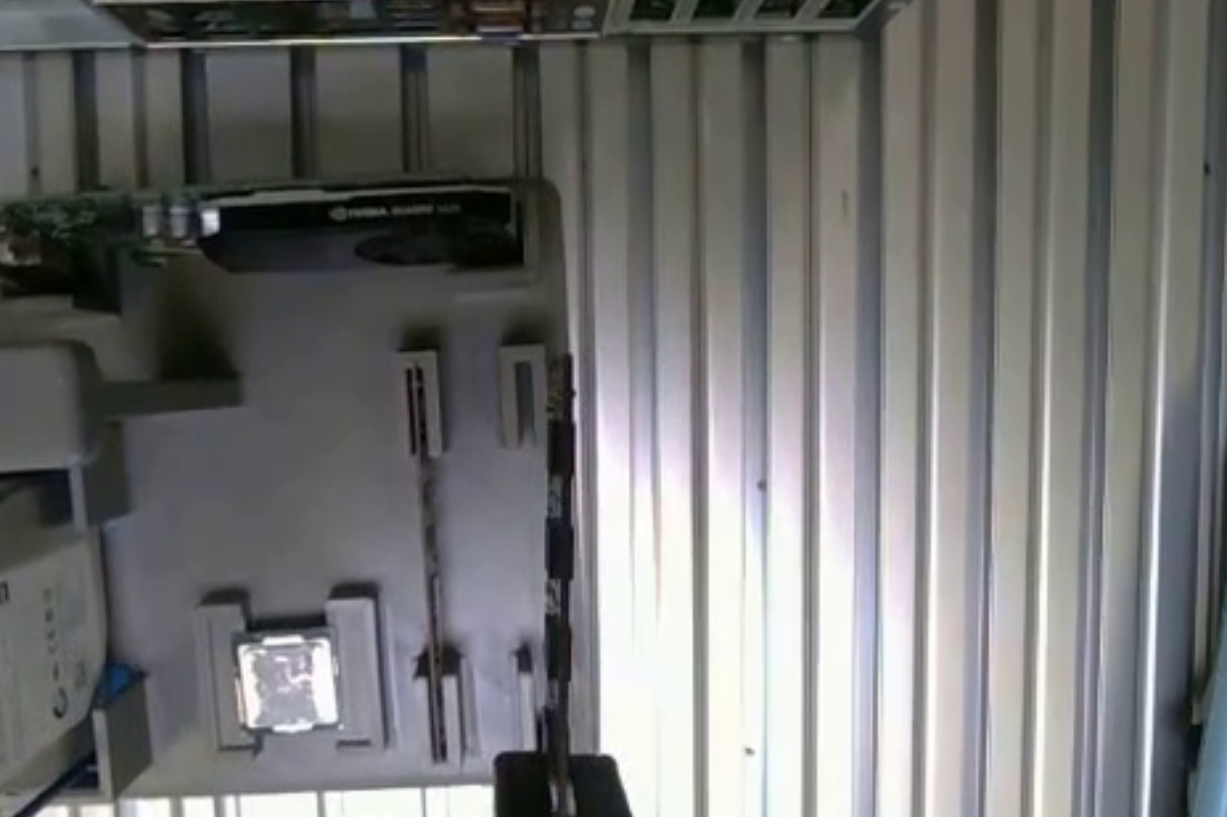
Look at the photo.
Q: Does the small square chip measure more than 2 centimeters in width?
A: yes
Q: i want the small square chip at 289,680 where the grey holder at 273,482 is. how far left/right, up/down and forward/back in camera terms? Answer in centimetres. Positive means left and down and forward.
A: [+0.6, -6.9, +0.4]
